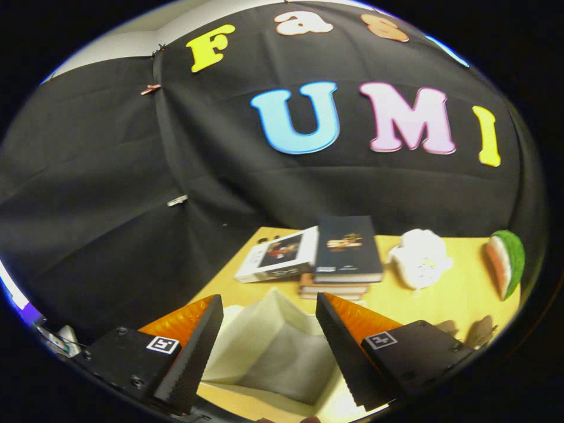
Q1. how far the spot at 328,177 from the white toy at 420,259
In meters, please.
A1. 0.482

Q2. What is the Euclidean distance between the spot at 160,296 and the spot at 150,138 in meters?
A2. 0.900

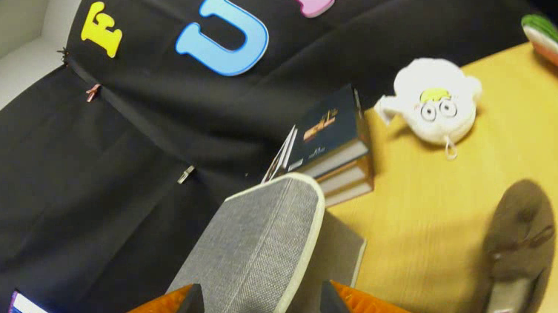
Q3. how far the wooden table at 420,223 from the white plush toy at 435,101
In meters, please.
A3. 0.222

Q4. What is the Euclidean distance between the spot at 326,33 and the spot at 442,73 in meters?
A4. 0.408

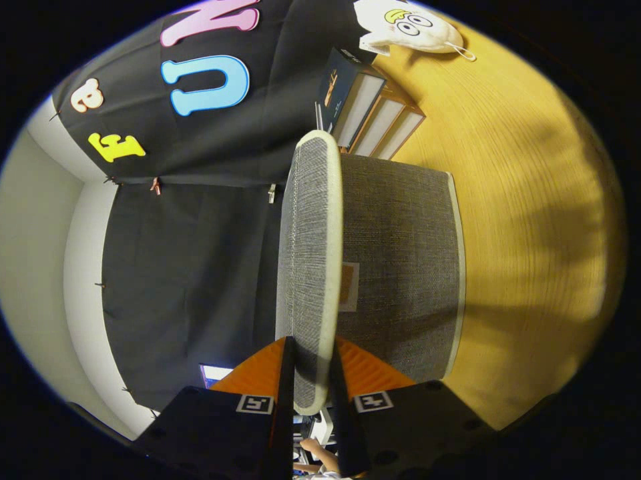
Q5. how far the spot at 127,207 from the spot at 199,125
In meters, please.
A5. 0.799

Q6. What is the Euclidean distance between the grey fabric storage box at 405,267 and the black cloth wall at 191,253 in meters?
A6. 1.066

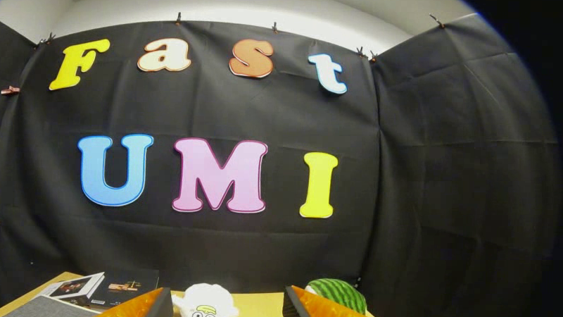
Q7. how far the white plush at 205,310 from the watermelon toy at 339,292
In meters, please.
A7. 0.353

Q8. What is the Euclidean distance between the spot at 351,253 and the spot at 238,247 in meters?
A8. 0.568

